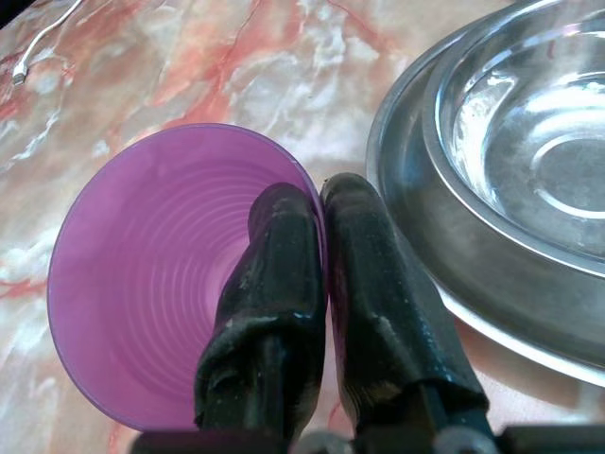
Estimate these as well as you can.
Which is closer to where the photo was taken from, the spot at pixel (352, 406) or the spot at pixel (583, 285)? spot at pixel (352, 406)
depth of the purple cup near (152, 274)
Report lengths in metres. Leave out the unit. 0.134
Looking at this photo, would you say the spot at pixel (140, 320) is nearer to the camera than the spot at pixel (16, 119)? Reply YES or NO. YES.
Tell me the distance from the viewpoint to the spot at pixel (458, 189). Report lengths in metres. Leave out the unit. 0.135
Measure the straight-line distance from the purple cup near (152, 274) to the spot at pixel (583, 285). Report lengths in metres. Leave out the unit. 0.154
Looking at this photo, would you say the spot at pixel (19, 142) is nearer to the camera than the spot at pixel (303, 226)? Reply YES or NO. NO.
